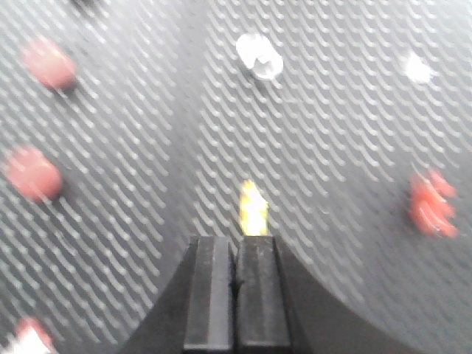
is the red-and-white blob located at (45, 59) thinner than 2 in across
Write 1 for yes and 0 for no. 1
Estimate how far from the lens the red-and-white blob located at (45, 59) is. 36.7 cm
